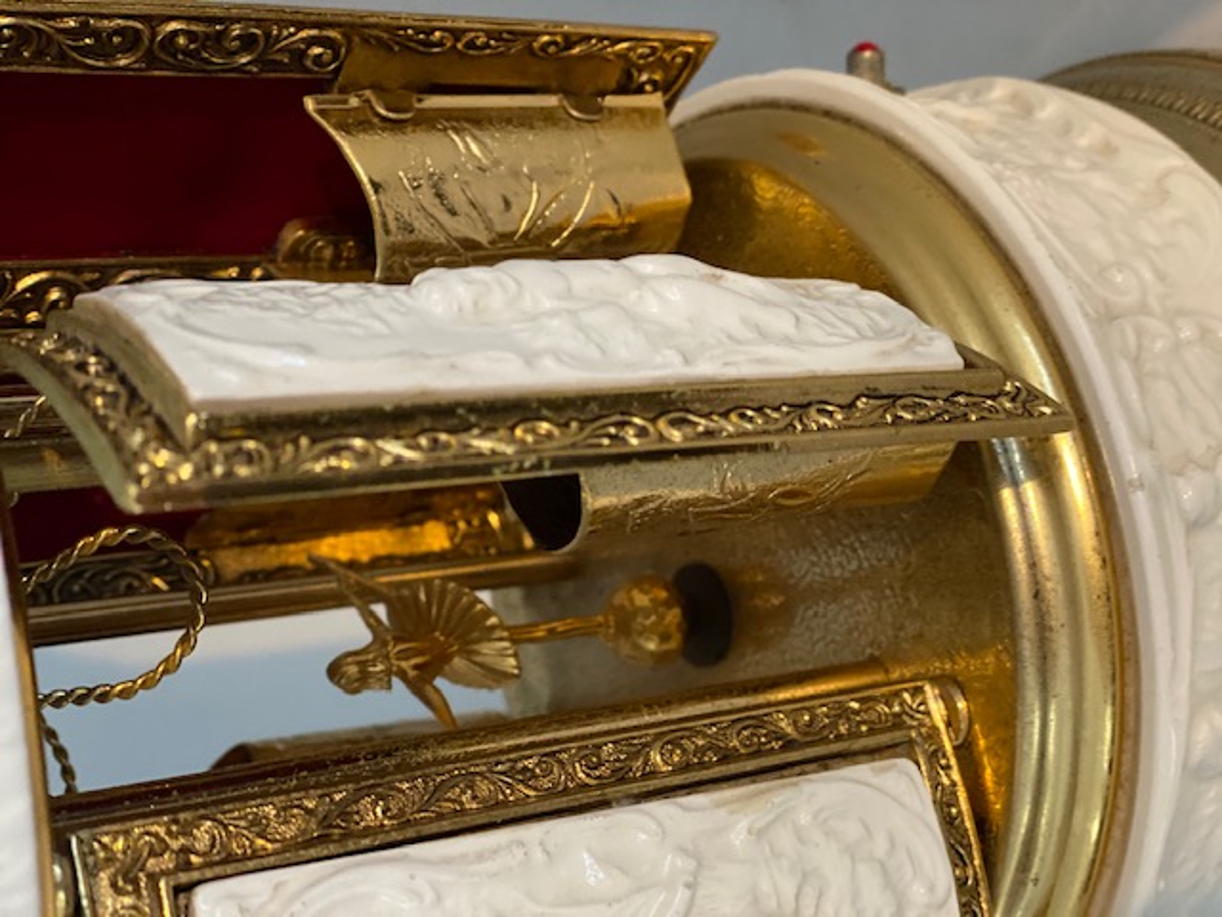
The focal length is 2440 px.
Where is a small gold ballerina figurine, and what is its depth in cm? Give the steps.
Pixel: (487, 642)
Edge pixels: (327, 669), (728, 619)
Size in the image = sqrt((728 - 327)**2 + (669 - 619)**2) = 404 px
Actual size ~ 4.6 cm
Distance = focal length * actual size / size in the image = 2440 * 4.6 / 404 = 27.8 cm
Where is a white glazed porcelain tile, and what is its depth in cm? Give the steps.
Pixel: (510, 333)
Edge pixels: (75, 310), (938, 333)
Size in the image = sqrt((938 - 75)**2 + (333 - 310)**2) = 863 px
Actual size ~ 7.7 cm
Distance = focal length * actual size / size in the image = 2440 * 7.7 / 863 = 21.8 cm
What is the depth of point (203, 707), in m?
0.332
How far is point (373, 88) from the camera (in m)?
0.251
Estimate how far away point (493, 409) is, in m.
0.209
